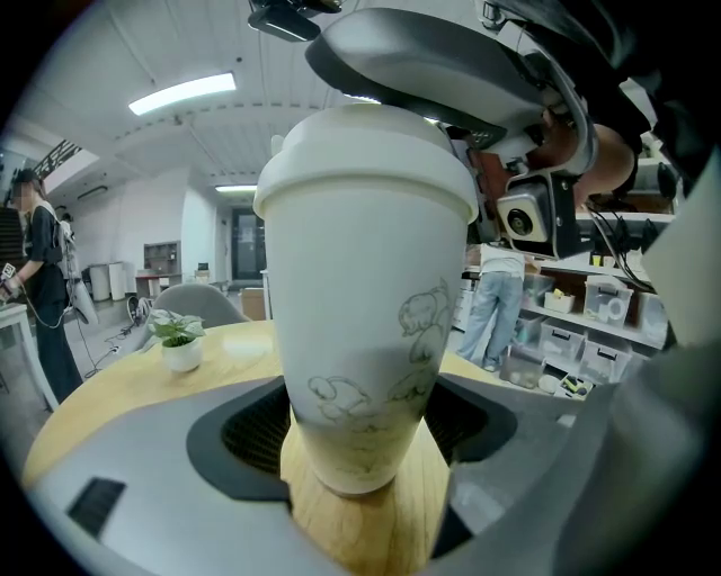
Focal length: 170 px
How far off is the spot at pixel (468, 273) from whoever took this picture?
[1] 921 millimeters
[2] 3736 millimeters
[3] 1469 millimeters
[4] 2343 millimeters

4

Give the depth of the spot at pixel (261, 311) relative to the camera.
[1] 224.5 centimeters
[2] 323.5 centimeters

1

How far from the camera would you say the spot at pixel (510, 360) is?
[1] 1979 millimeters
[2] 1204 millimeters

2

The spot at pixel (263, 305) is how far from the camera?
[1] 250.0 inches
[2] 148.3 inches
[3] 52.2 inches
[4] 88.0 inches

4

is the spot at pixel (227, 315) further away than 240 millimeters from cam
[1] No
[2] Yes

2

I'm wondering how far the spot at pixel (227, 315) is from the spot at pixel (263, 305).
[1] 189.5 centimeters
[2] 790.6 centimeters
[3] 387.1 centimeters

1

